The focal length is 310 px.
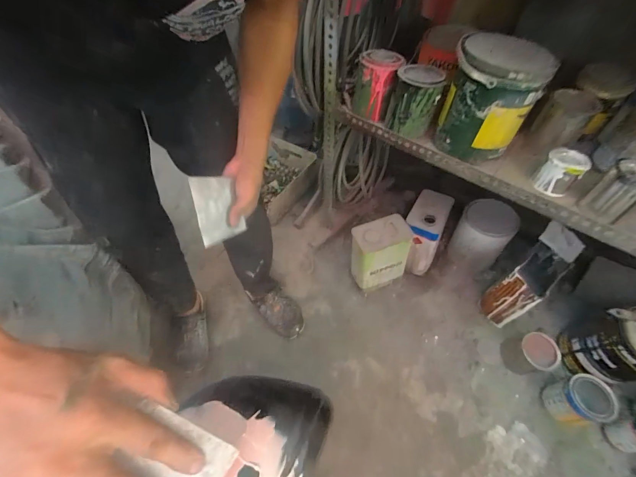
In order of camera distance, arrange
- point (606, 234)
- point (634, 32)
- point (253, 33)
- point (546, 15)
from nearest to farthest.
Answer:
point (253, 33), point (606, 234), point (634, 32), point (546, 15)

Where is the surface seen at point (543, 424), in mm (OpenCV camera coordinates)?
(600, 493, 816)

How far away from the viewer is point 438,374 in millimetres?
894

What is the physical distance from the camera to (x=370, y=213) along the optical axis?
123.1 centimetres

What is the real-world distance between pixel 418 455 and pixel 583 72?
1012mm

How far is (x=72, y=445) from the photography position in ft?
0.619

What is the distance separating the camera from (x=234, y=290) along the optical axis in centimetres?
108.0

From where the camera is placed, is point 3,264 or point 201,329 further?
point 201,329

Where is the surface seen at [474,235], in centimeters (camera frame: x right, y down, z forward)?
(52.2, -1.0, 102.4)

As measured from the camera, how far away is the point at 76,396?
0.202 meters

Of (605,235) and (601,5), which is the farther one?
(601,5)

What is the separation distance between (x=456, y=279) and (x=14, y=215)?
116.0cm

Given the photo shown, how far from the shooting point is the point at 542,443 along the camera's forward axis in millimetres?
787

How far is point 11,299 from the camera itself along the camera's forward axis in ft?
1.454

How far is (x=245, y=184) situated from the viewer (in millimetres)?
562

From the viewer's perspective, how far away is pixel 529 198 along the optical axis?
0.613 meters

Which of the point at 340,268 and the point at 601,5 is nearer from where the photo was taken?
the point at 601,5

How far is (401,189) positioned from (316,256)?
1.509 feet

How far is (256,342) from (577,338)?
92.6 centimetres

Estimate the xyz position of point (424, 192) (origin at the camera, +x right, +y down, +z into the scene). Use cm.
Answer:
(33.2, -14.2, 95.4)

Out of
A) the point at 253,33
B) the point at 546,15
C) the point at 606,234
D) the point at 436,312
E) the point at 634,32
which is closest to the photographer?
the point at 253,33

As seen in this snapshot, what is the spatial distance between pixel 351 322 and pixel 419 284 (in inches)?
10.93

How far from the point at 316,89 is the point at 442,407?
3.003ft
